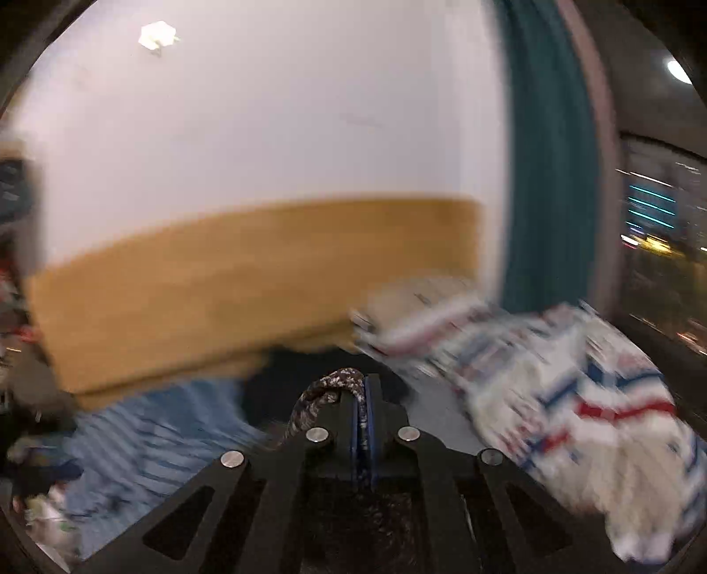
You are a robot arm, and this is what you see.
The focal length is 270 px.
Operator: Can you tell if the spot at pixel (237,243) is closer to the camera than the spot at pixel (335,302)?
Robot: yes
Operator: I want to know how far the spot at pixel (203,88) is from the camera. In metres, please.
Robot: roughly 0.426 meters
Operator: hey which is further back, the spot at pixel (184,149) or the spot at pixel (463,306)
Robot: the spot at pixel (463,306)
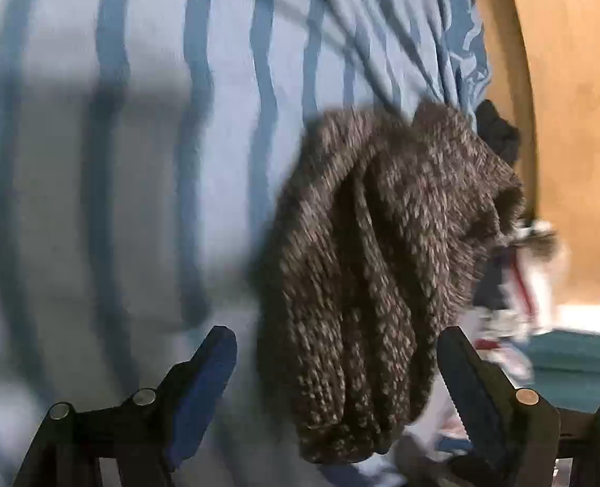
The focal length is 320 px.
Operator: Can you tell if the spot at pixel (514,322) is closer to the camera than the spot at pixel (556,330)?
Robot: yes
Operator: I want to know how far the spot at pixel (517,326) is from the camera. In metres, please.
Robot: roughly 0.653 meters
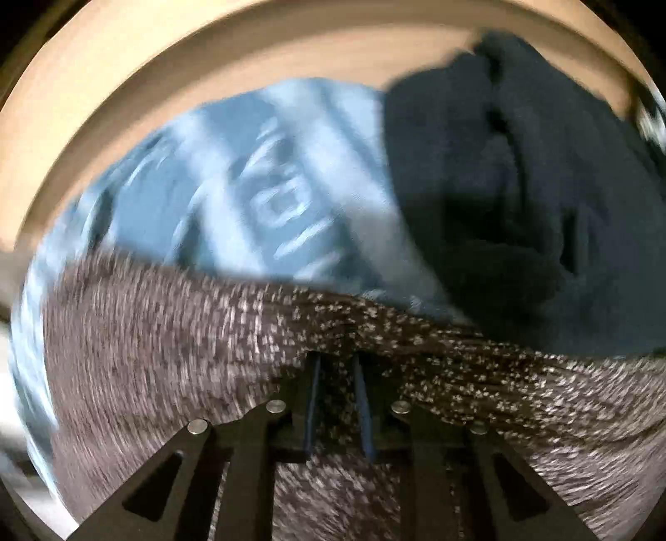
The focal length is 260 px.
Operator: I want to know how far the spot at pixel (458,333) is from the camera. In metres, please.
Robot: roughly 0.099 meters
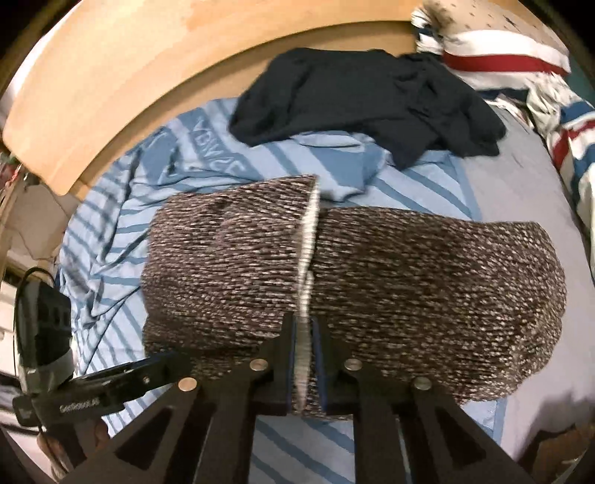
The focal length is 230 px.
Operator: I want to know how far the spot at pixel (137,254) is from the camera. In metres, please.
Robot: roughly 0.298 meters
